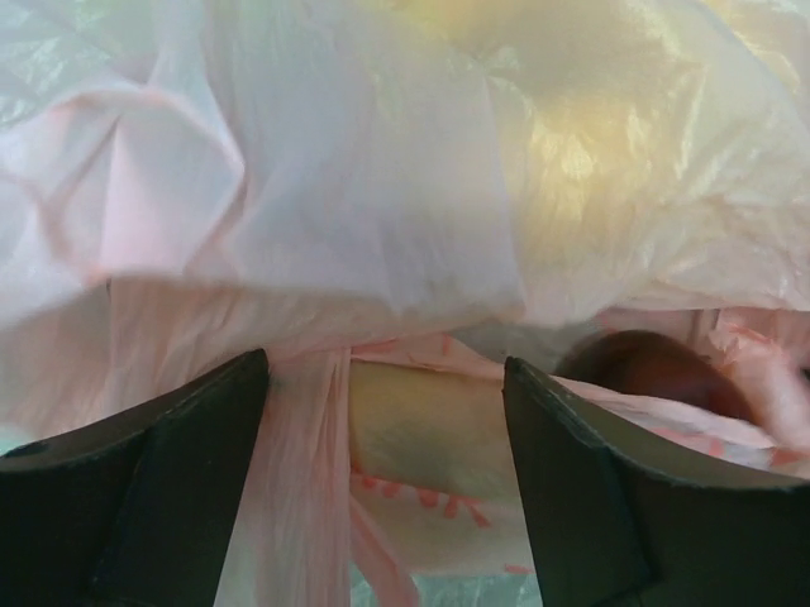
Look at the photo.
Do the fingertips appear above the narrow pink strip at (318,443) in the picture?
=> Yes
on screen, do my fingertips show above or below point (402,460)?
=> Above
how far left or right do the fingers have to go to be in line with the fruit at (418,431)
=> Right: 1.1 cm
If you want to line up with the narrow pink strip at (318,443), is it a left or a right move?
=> Left
